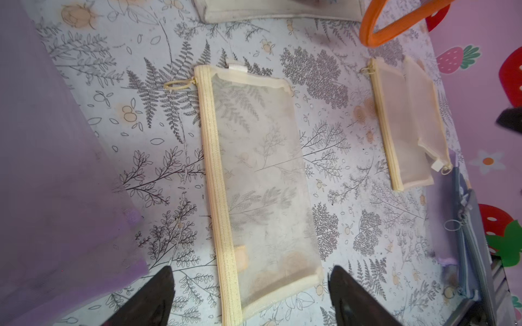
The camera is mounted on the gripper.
[request] To get the cream pouch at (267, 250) sliding toward the orange handle, which side of it do I hit, left or right, camera view?
A) left
B) right
[reply] A) left
[request] Measured horizontally, which is nearer the left border of the photo: the cream pouch or the orange handle?
A) the cream pouch
B) the orange handle
[reply] A) the cream pouch
[request] After mirroring the image top-to-bottom, which would appear higher, the cream pouch or the orange handle?
A) the orange handle
B) the cream pouch
[reply] B) the cream pouch
